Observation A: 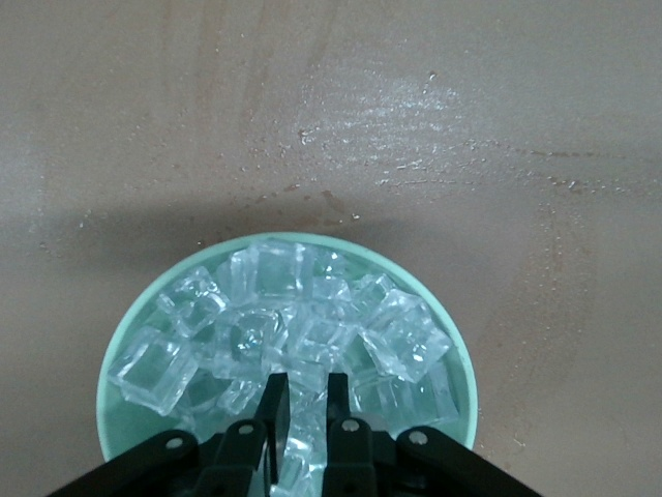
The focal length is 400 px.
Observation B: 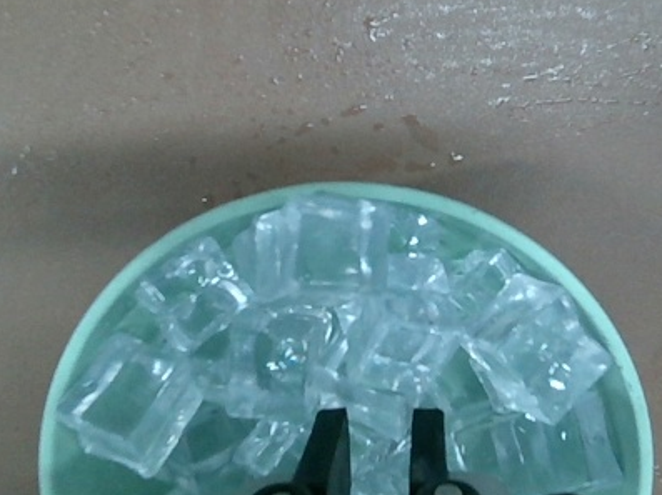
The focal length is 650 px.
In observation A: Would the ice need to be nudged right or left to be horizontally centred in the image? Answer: Right
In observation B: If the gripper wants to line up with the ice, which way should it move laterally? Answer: Left
